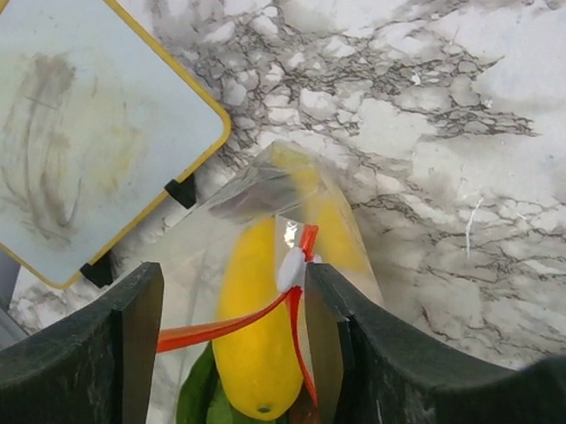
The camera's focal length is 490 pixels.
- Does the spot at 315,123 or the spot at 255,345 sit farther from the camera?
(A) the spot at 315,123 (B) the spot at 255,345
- A
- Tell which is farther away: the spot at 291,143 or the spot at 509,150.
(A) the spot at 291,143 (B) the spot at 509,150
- A
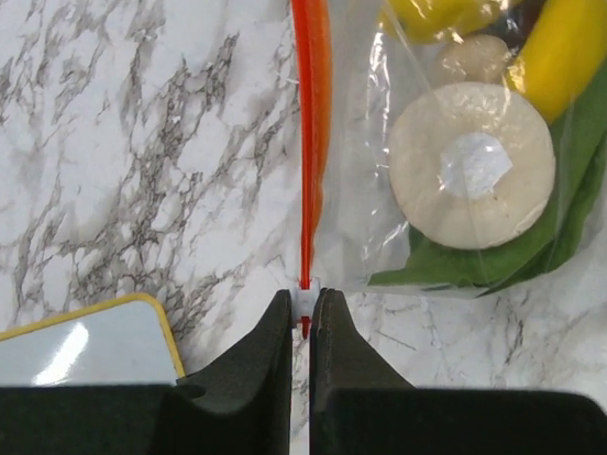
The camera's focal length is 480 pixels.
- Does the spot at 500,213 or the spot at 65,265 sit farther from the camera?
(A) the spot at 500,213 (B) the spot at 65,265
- B
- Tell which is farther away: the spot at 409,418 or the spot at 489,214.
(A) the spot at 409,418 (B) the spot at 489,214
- B
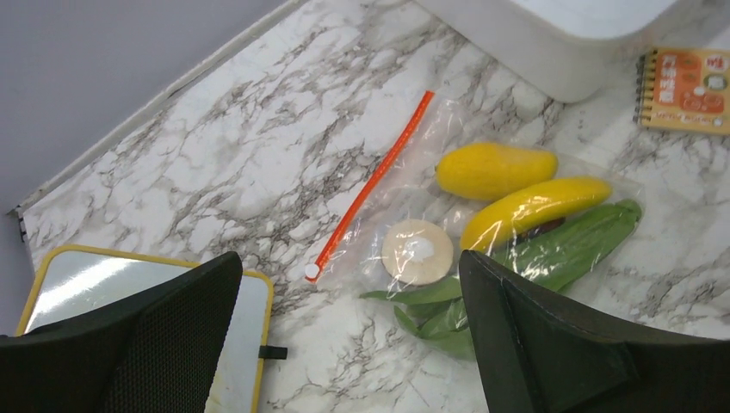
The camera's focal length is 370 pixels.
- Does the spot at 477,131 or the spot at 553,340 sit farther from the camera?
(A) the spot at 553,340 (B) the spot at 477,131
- B
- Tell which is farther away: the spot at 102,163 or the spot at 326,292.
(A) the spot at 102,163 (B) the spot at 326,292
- A
